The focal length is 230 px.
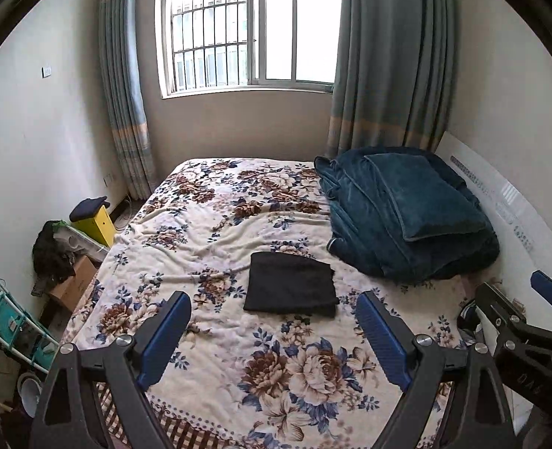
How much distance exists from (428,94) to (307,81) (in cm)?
90.6

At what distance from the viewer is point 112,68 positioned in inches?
42.42

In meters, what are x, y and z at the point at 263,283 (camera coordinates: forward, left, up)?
(0.756, 0.042, -0.201)

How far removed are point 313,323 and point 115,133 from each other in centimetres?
202.7

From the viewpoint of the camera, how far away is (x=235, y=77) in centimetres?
151.1

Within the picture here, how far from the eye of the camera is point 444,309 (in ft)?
2.184

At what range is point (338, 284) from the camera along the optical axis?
0.781m

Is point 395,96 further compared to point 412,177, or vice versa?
point 395,96

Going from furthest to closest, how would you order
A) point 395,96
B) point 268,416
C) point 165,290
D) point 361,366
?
point 395,96 → point 165,290 → point 361,366 → point 268,416

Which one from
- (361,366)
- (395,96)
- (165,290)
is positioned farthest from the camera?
(395,96)

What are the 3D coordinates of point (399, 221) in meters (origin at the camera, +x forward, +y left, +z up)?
(0.782, -0.481, 0.013)

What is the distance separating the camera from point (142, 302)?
0.670m

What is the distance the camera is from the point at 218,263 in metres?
0.831

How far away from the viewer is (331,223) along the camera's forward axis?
1011 mm

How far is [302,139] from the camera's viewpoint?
62.83 inches

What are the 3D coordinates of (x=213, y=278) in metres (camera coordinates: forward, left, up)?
(0.777, 0.226, -0.194)

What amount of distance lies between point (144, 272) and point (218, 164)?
918 mm

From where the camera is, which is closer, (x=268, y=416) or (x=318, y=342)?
(x=268, y=416)

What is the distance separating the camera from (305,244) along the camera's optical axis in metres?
0.917

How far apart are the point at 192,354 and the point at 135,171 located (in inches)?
69.24

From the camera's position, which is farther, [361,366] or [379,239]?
[379,239]

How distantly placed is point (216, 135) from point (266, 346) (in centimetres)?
153.8

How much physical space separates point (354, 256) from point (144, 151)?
1.772m
